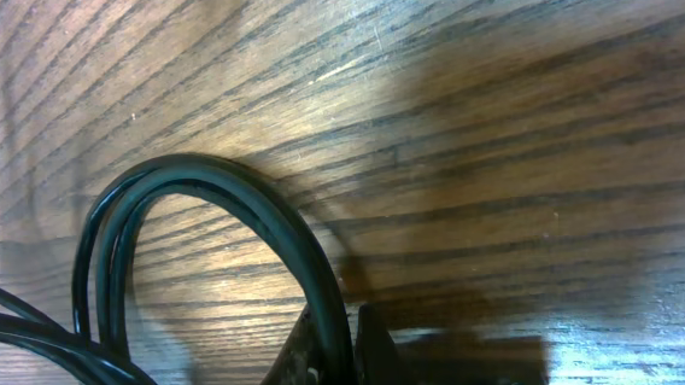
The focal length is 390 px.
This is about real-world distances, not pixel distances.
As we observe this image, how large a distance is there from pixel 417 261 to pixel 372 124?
33 millimetres

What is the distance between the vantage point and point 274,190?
0.100 m

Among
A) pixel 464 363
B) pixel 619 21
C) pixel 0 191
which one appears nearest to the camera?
pixel 619 21

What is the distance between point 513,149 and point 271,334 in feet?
0.288

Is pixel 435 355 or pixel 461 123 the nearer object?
pixel 461 123

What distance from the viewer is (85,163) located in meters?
0.131

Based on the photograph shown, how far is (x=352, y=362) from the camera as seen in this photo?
0.080 m

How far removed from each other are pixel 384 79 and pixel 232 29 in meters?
0.040

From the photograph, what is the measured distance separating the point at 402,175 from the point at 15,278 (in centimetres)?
18.7

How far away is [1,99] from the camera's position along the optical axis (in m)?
0.139

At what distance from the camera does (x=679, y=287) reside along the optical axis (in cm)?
7.1

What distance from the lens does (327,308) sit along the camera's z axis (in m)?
0.084

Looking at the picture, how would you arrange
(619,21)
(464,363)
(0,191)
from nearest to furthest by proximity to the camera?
1. (619,21)
2. (464,363)
3. (0,191)

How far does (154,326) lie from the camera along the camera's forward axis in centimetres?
14.4

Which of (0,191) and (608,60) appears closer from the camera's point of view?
(608,60)

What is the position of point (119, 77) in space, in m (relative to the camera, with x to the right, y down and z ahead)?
(-0.064, -0.033, 0.113)

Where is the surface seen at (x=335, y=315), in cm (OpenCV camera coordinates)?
(-0.1, 2.6, 8.4)

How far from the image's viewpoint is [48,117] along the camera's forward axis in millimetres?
132

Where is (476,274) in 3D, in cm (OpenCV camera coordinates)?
(3.0, 1.8, 8.7)

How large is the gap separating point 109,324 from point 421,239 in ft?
0.398

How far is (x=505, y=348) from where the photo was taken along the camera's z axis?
0.089 m

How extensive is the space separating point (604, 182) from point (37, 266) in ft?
0.661

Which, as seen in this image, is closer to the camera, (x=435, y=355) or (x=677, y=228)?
(x=677, y=228)
